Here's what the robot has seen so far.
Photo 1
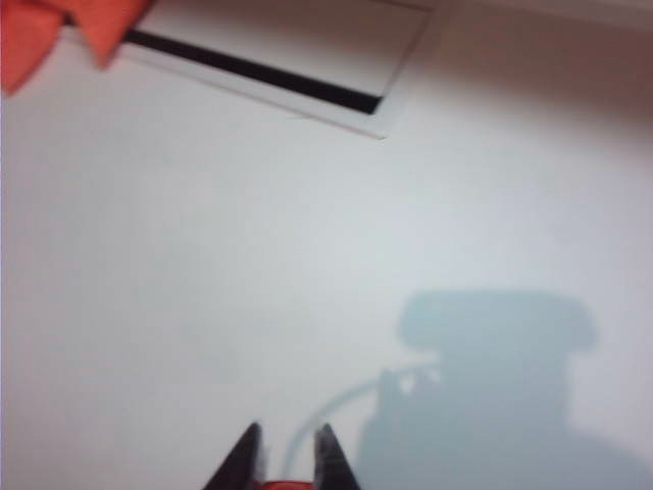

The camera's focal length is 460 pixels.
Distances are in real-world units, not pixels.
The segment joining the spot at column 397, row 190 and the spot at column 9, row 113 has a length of 31.8 cm.
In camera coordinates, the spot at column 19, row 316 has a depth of 28.5 cm.
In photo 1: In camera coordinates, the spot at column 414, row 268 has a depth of 24.4 cm.
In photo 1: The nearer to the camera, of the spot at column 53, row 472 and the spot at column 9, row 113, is the spot at column 53, row 472.
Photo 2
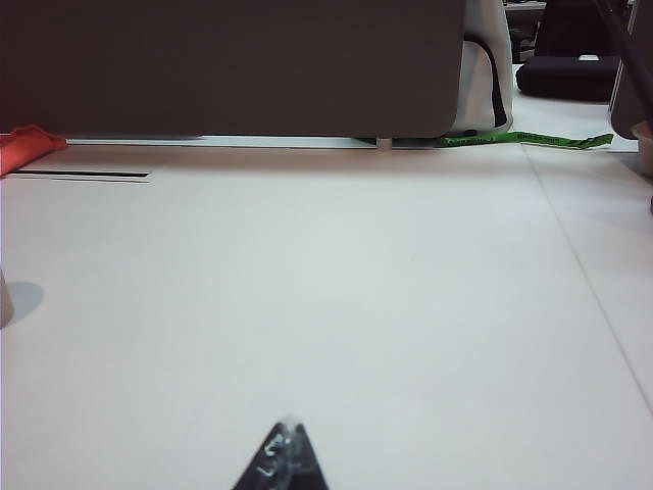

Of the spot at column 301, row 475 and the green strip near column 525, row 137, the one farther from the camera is the green strip near column 525, row 137.
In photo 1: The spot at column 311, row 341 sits 24.0 cm from the camera.
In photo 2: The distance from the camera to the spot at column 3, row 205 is 58.2 cm.
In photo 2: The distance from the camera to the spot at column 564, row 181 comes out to 57.4 cm.
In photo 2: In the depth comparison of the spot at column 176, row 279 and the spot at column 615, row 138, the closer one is the spot at column 176, row 279.
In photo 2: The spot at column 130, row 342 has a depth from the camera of 34.6 cm.
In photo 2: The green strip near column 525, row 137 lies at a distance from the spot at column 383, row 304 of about 46.8 cm.
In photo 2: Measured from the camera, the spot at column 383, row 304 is 37.2 cm away.
